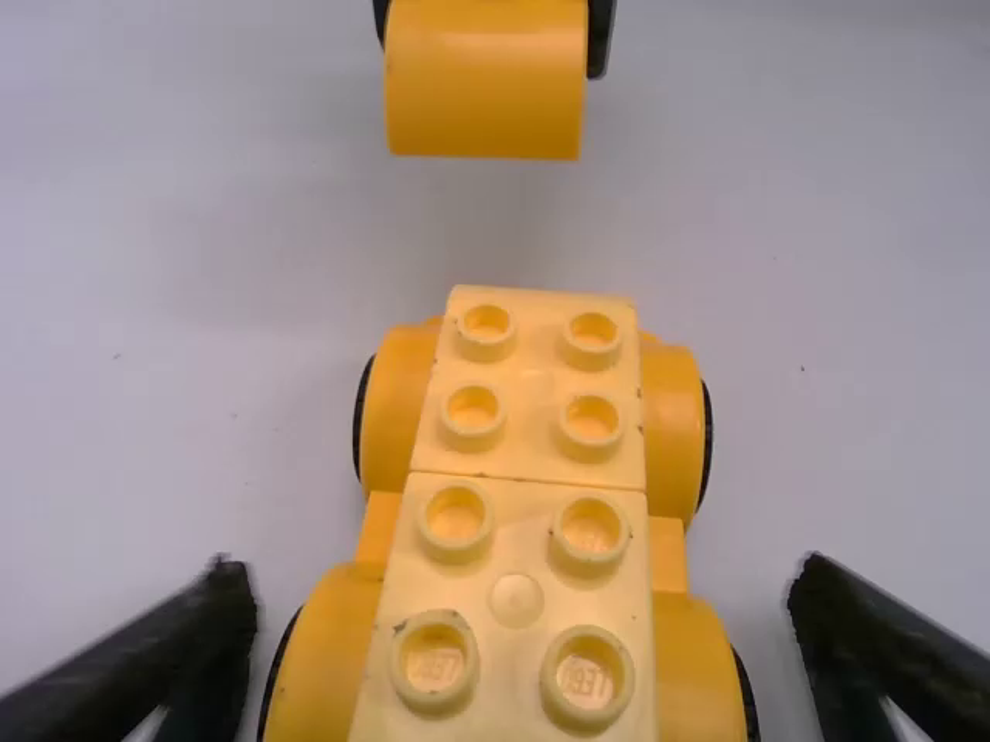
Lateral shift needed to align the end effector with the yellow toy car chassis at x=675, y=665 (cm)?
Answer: Right 2.0 cm
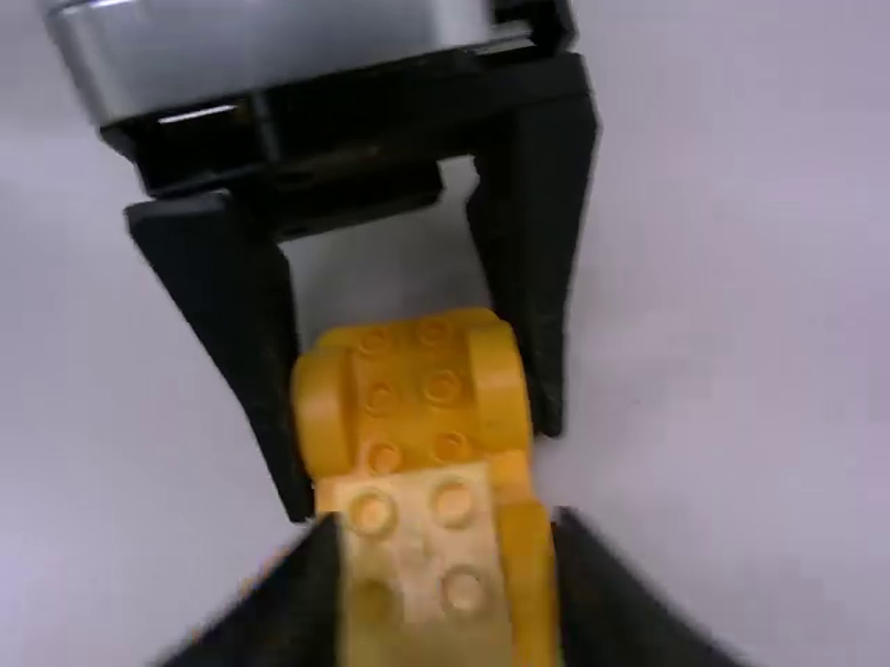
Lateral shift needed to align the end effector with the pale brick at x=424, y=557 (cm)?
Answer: Left 0.5 cm
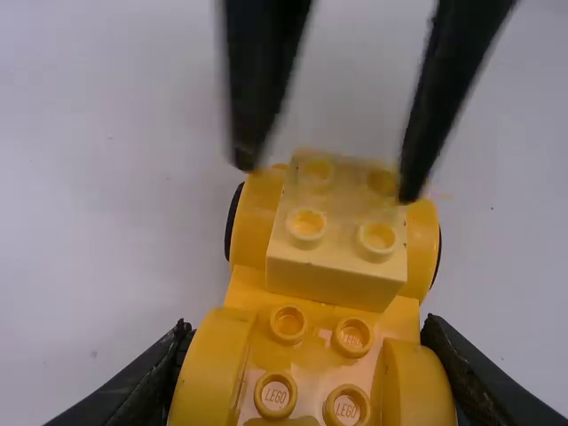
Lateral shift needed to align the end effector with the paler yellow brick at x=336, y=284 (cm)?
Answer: Right 1.0 cm
